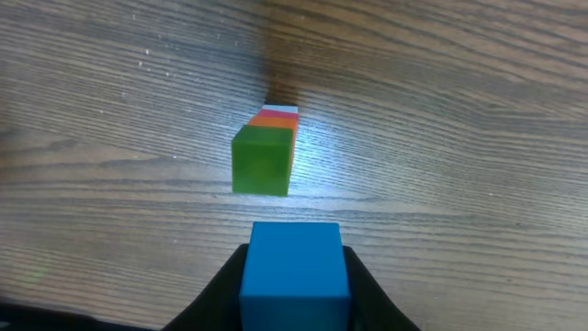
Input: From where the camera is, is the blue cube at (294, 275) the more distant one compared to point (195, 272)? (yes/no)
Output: no
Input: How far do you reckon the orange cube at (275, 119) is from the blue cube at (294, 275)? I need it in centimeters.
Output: 10.8 cm
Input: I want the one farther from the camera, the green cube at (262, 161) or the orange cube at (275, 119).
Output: the orange cube
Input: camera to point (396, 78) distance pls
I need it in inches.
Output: 8.5 in
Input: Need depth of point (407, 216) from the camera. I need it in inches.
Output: 10.1 in
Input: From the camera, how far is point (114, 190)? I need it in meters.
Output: 0.257 m
